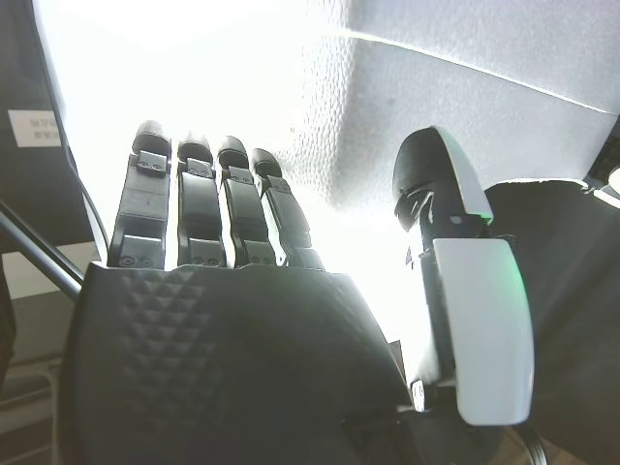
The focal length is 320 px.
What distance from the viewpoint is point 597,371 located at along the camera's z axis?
2.774 feet

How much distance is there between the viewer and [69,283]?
37.2 centimetres

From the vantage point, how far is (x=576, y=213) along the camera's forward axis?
0.75m

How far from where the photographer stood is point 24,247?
14.35 inches

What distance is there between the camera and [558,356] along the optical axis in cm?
89.2

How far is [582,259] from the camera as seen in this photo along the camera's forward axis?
2.552 ft

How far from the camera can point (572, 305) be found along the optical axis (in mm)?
828

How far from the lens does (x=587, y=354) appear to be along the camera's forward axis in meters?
0.85
